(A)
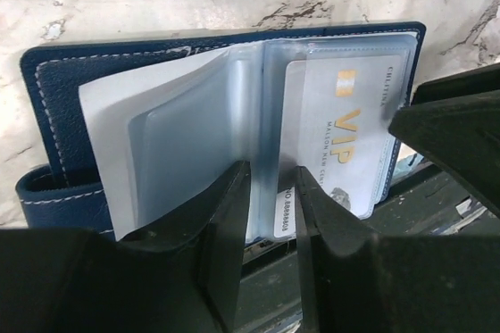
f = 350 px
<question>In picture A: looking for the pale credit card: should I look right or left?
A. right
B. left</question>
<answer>A</answer>
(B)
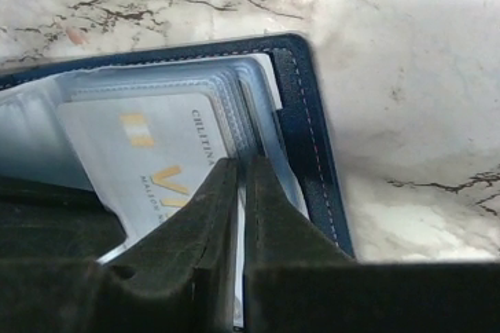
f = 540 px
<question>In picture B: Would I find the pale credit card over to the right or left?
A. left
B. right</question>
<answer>A</answer>
